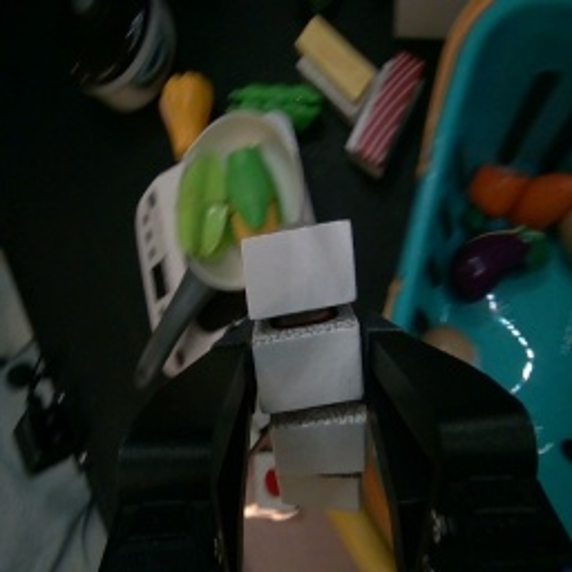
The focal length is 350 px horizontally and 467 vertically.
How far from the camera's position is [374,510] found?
28.3 cm

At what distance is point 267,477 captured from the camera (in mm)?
331

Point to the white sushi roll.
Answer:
[302,302]

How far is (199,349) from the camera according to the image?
1.241 ft
